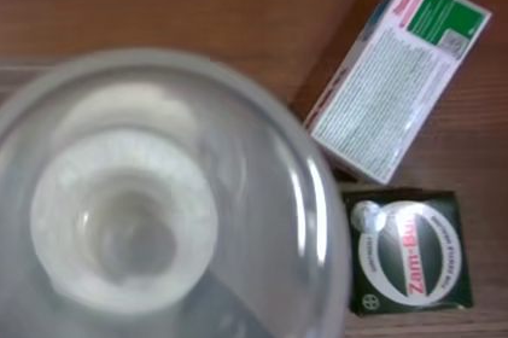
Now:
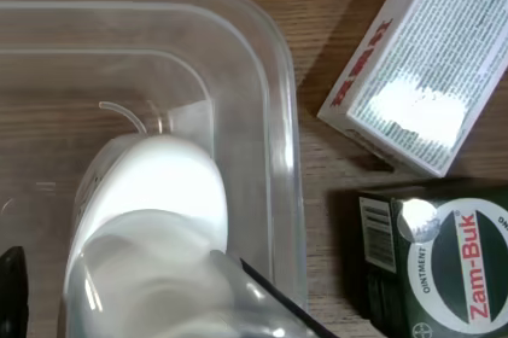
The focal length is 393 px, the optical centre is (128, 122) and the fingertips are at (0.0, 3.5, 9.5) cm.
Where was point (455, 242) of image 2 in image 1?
[397, 234]
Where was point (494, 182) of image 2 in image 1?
[430, 191]
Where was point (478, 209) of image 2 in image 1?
[415, 210]
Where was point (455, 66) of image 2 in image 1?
[393, 102]
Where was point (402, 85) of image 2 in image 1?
[352, 115]
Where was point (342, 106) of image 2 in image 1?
[308, 130]
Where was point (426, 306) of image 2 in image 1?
[374, 281]
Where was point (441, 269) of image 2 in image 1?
[385, 254]
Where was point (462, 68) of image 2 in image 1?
[399, 103]
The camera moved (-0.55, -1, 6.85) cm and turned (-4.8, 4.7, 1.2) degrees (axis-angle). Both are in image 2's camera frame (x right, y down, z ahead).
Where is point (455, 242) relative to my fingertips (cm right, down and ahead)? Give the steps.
Match in image 1: (397, 234)
Lens distortion: small
Without the rotation = (397, 234) rotated by (4.8, -4.7, -1.2) degrees = (349, 190)
Disparity in x = 349 - 455 = -106 px
Pixels from centre = 349 - 128 = 221 px
Depth = (focal length × move right - pixels from centre × move ahead) / disparity = (393 × (-0.55) - 221 × 6.85) / (-106) = (-216.15 - 1513.85) / (-106) = -1730 / (-106) = 16.3 cm
Right of the camera ≈ 13.8 cm
Down from the camera ≈ 5.0 cm
From the fingertips = (right, down, depth) - fingertips = (13.8, 5.0, 16.3) - (0.0, 3.5, 9.5) = (13.8, 1.5, 6.8) cm
Between the fingers? no
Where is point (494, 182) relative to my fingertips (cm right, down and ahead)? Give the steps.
Match in image 1: (430, 191)
Lens distortion: small
Without the rotation = (430, 191) rotated by (4.8, -4.7, -1.2) degrees = (380, 149)
Disparity in x = 380 - 494 = -114 px
Pixels from centre = 380 - 128 = 252 px
Depth = (focal length × move right - pixels from centre × move ahead) / disparity = (393 × (-0.55) - 252 × 6.85) / (-114) = (-216.15 - 1726.2) / (-114) = -1942.35 / (-114) = 17.0 cm
Right of the camera ≈ 16.0 cm
Down from the camera ≈ 2.6 cm
From the fingertips = (right, down, depth) - fingertips = (16.0, 2.6, 17.0) - (0.0, 3.5, 9.5) = (16.0, -0.9, 7.5) cm
Between the fingers? no
